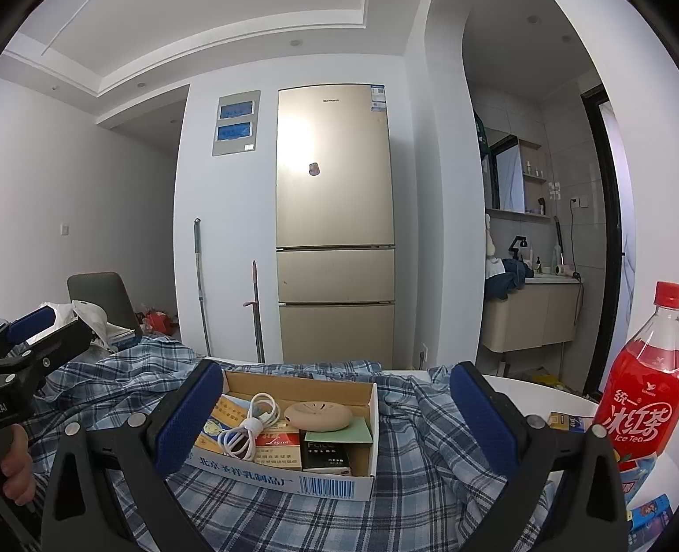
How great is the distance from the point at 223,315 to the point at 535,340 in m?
2.026

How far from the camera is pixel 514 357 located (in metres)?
1.680

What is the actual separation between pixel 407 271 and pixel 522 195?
3.541ft

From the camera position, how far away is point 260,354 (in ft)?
4.686

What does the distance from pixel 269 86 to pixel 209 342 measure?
1.920 m

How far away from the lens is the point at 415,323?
5.655 feet

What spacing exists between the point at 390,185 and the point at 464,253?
0.494 metres

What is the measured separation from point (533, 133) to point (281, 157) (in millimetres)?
1983

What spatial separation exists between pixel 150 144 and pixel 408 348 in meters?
3.760

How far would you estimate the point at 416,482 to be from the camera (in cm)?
20.5

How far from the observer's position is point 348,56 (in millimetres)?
1537

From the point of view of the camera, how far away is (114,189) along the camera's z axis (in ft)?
7.022

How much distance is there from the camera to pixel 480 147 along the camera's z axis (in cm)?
123.8

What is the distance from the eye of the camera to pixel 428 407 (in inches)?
11.40

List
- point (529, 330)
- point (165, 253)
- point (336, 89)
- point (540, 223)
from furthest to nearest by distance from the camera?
point (165, 253)
point (540, 223)
point (529, 330)
point (336, 89)

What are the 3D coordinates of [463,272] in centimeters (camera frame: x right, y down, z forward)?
(61.9, -1.8, 124.8)

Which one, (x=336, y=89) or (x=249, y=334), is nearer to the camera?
(x=336, y=89)

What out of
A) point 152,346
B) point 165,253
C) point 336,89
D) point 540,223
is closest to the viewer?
point 152,346

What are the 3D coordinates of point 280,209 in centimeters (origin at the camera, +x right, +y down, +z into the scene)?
(-26.3, -29.6, 116.5)

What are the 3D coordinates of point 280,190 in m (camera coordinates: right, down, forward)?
(-0.262, -0.385, 1.155)

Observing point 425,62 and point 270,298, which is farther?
point 270,298

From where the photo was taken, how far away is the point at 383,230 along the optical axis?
1.163m

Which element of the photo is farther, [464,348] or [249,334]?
[249,334]
